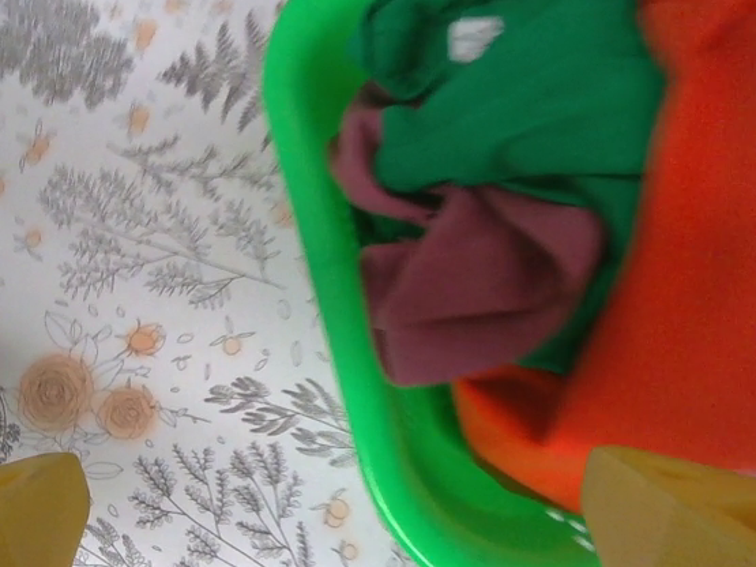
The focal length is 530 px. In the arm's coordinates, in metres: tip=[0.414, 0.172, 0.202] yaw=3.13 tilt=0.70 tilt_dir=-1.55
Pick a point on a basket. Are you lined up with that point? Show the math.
Basket: pixel (492, 544)
Going straight down, the gripper lands at: (343, 435)
Offset right in the picture: about 0.050 m
Offset up in the picture: about -0.033 m
Picture right, in the arm's axes = (cos(yaw), sin(yaw)) = (cos(3.13), sin(3.13)) = (-1.000, 0.012)
Picture up, in the arm's axes = (-sin(yaw), cos(yaw)) = (-0.012, -1.000)
Move = offset right * picture right + offset up * picture up = 0.050 * (-1.000, 0.012) + (-0.033) * (-0.012, -1.000) = (-0.050, 0.034) m
Target = tip + move = (0.414, 0.172) + (-0.050, 0.034) = (0.364, 0.206) m
Distance to move = sqrt((-0.050)^2 + 0.034^2) = 0.060 m
Lined up (within 0.02 m)? 0.060 >= 0.02, so no
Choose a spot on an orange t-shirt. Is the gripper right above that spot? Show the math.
Orange t-shirt: pixel (665, 382)
Going straight down, the gripper lands at: (343, 435)
Offset right in the picture: about 0.093 m
Offset up in the picture: about 0.017 m
Picture right, in the arm's axes = (cos(yaw), sin(yaw)) = (cos(3.13), sin(3.13)) = (-1.000, 0.012)
Picture up, in the arm's axes = (-sin(yaw), cos(yaw)) = (-0.012, -1.000)
Move = offset right * picture right + offset up * picture up = 0.093 * (-1.000, 0.012) + 0.017 * (-0.012, -1.000) = (-0.093, -0.016) m
Target = tip + move = (0.414, 0.172) + (-0.093, -0.016) = (0.321, 0.156) m
Distance to move = sqrt((-0.093)^2 + (-0.016)^2) = 0.094 m
Lined up (within 0.02 m)? 0.094 >= 0.02, so no
